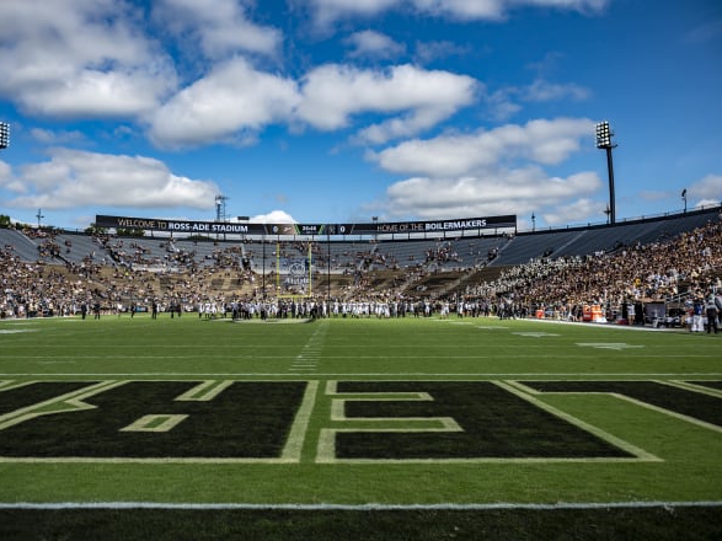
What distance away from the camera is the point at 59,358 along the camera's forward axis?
44.4 ft

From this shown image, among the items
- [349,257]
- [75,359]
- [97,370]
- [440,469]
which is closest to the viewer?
[440,469]

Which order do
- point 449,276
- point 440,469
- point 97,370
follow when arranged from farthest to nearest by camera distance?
1. point 449,276
2. point 97,370
3. point 440,469

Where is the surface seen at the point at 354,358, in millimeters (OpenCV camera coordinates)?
(-163, 2219, 13705)

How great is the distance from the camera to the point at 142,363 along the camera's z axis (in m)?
12.5

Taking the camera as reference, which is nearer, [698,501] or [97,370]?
[698,501]

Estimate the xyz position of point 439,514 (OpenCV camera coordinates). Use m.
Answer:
(0.55, 1.70, 3.80)

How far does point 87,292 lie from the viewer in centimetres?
5442

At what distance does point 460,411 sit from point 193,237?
2993 inches

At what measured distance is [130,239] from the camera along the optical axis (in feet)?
238

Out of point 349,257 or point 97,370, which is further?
point 349,257

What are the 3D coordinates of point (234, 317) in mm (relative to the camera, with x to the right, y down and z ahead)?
(-8772, 3276, 37290)

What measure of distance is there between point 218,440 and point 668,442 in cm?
472

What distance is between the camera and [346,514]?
3.77m

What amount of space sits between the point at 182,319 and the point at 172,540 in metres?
38.4

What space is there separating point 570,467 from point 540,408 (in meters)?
2.62

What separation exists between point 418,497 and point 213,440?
254 centimetres

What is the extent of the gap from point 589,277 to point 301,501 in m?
46.4

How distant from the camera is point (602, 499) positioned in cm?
413

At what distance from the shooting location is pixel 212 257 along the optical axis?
73426mm

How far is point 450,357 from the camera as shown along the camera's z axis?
45.7ft

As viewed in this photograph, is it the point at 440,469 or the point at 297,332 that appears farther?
the point at 297,332

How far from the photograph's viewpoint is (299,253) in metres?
76.5
